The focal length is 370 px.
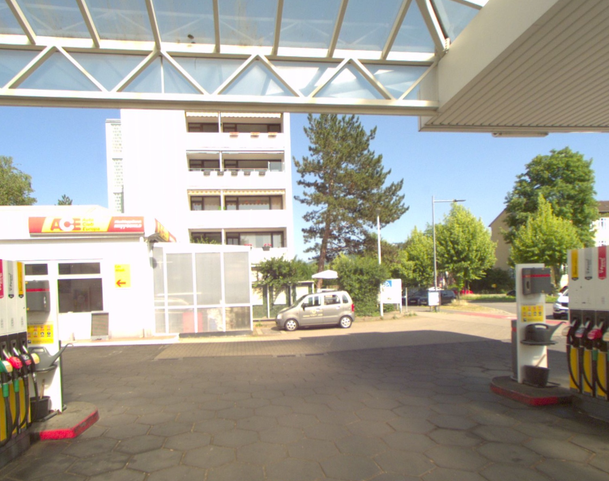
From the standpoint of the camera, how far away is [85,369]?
8.11 metres

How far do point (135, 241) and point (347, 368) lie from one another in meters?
8.86

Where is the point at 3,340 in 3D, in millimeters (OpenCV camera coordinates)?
(-2878, 940, 3195)

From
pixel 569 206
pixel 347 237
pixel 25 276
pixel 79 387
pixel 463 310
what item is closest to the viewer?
pixel 79 387

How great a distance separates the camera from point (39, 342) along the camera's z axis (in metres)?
4.11

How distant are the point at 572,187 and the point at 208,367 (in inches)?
2376

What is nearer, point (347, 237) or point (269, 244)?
point (269, 244)

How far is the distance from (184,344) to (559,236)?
31036 mm

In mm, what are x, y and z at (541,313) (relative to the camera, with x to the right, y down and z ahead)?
(3371, 1079, 5476)

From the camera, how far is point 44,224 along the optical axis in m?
12.0

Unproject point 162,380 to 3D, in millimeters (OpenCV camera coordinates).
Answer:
(-2942, 2865, 7053)

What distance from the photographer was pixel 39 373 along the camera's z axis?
3.76m

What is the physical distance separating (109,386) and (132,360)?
9.12 ft

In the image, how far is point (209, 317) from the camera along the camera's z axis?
13.3 metres

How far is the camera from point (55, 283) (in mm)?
12148

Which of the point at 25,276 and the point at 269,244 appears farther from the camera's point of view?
the point at 269,244

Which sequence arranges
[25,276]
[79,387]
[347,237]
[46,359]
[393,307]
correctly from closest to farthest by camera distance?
[46,359] → [79,387] → [25,276] → [393,307] → [347,237]

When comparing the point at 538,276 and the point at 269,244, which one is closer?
the point at 538,276

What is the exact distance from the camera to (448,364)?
8096mm

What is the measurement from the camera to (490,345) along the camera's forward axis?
1031 centimetres

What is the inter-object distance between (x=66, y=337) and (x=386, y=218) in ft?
66.5

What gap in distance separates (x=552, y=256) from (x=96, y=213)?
33256 millimetres

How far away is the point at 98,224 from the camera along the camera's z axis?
40.3 feet
